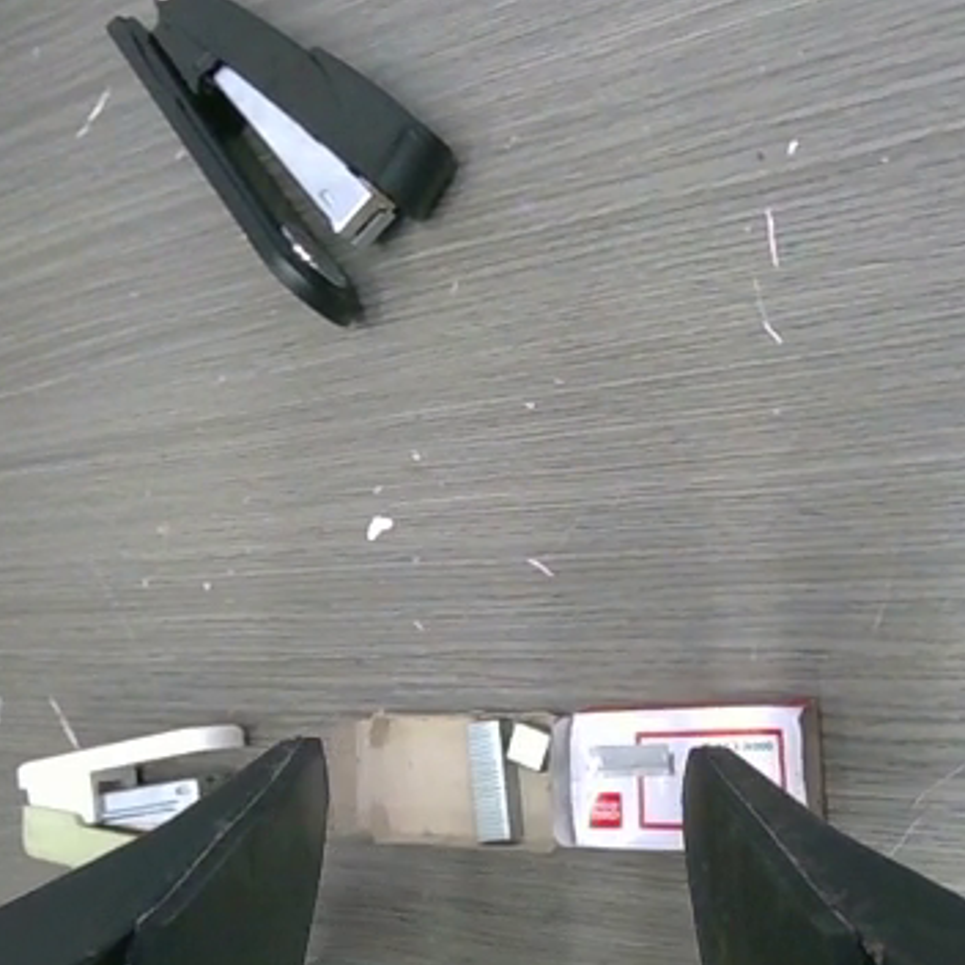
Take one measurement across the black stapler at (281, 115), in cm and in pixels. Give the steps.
True span ≈ 5.8 cm
Opposite edges: (217, 190), (333, 55)
Apparent span = √((333 - 217)² + (190 - 55)²) = 178 px
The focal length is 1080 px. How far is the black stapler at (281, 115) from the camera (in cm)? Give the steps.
Distance from the camera = focal length × true span / apparent span = 1080 × 5.8 / 178 = 35.2 cm
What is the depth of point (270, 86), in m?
0.361
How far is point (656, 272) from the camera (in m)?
0.313
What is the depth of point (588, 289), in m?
0.324
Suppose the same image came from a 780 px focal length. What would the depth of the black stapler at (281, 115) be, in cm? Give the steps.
Distance from the camera = focal length × true span / apparent span = 780 × 5.8 / 178 = 25.4 cm
